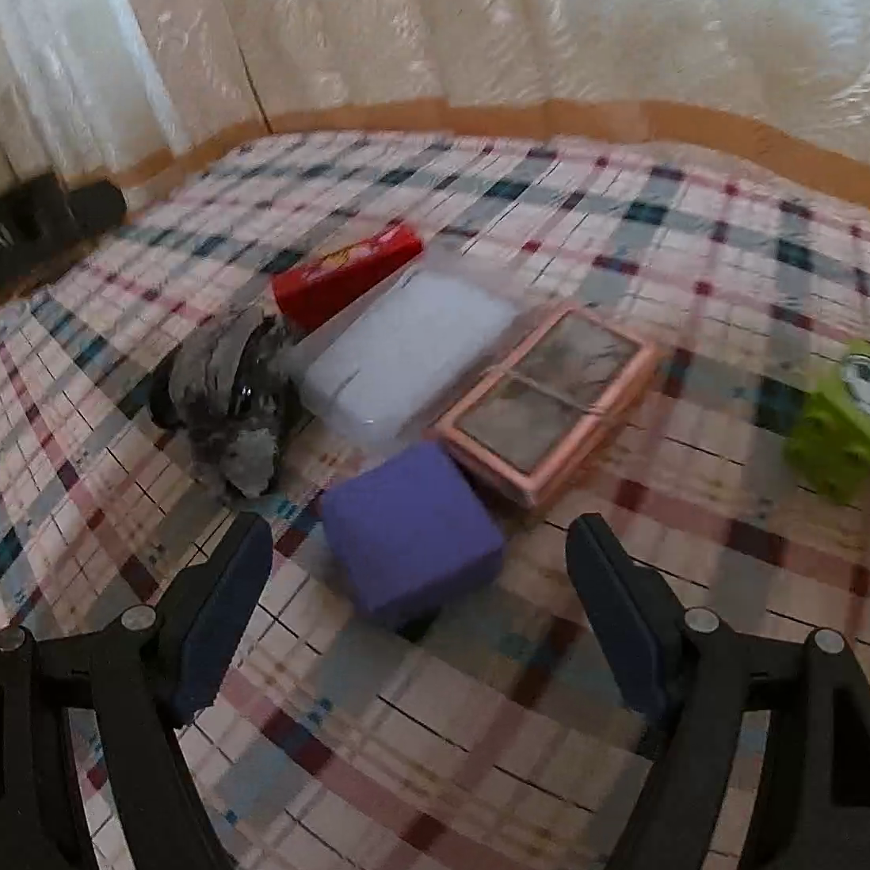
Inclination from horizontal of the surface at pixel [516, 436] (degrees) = 2 degrees
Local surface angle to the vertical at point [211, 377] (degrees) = 64 degrees
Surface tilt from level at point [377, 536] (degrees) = 5 degrees
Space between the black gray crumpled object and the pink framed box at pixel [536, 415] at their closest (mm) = 49 mm
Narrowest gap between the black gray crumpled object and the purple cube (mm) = 25 mm
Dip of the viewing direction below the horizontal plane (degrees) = 53 degrees
